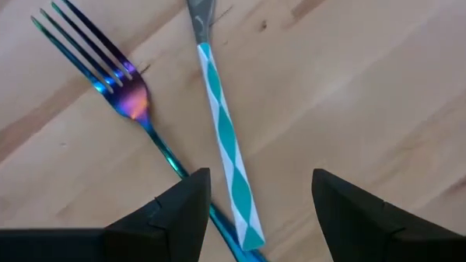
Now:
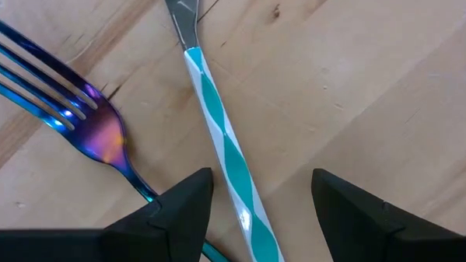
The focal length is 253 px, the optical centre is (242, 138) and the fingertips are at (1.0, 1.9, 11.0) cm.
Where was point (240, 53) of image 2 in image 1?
[236, 50]
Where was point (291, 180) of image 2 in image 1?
[267, 147]
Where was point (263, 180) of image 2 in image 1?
[246, 144]
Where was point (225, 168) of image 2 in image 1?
[218, 132]
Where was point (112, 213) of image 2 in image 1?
[133, 157]
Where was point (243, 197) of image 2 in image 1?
[231, 153]
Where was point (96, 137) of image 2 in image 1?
[128, 100]
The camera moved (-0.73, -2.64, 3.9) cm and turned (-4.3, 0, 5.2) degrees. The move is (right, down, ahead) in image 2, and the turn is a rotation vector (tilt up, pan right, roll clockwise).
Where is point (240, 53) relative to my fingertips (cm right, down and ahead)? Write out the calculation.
Match in image 1: (236, 50)
Lens distortion: small
Without the rotation = (236, 50) rotated by (4.3, 0, -5.2) degrees = (227, 29)
Disparity in y = 29 − 53 = -24 px
Pixels from centre = 29 − 138 = -109 px
Depth = (focal length × move down − pixels from centre × move ahead) ÷ disparity = (253 × (-2.64) − (-109) × 3.9) ÷ (-24) = (-667.92 − (-425.1)) ÷ (-24) = -242.82 ÷ (-24) = 10.1 cm
Right of the camera = (x − centre x) × depth ÷ focal length = (240 − 242) × 10.1 ÷ 253 = -0.1 cm
Down from the camera = (y − centre y) × depth ÷ focal length = (53 − 138) × 10.1 ÷ 253 = -3.4 cm
Offset = (right, down, depth) − fingertips = (-0.1, -3.4, 10.1) − (1.0, 1.9, 11.0) = (-1.1, -5.3, -0.9) cm
Would the fingertips close on that exact spot? no
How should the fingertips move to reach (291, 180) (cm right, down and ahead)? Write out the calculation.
Match in image 1: (267, 147)
Lens distortion: small
Without the rotation = (267, 147) rotated by (4.3, 0, -5.2) degrees = (267, 126)
Disparity in y = 126 − 180 = -54 px
Pixels from centre = 126 − 138 = -12 px
Depth = (focal length × move down − pixels from centre × move ahead) ÷ disparity = (253 × (-2.64) − (-12) × 3.9) ÷ (-54) = (-667.92 − (-46.8)) ÷ (-54) = -621.12 ÷ (-54) = 11.5 cm
Right of the camera = (x − centre x) × depth ÷ focal length = (291 − 242) × 11.5 ÷ 253 = 2.2 cm
Down from the camera = (y − centre y) × depth ÷ focal length = (180 − 138) × 11.5 ÷ 253 = 1.9 cm
Offset = (right, down, depth) − fingertips = (2.2, 1.9, 11.5) − (1.0, 1.9, 11.0) = (1.2, 0.0, 0.5) cm
Would the fingertips close on that exact spot? maybe
